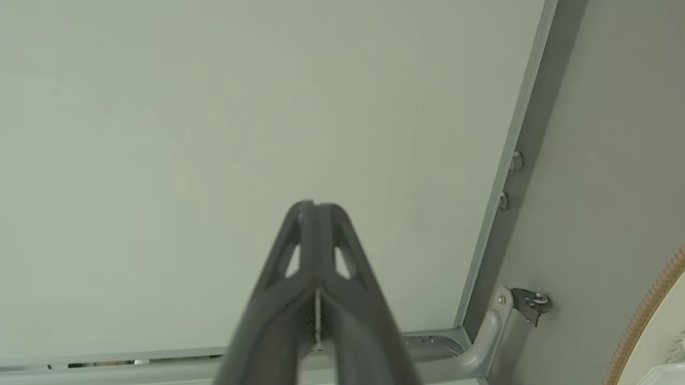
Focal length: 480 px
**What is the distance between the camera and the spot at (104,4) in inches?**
Roughly 23 in.

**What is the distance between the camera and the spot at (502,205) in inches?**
Roughly 38 in.

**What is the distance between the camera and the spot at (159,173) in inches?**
Roughly 29 in.

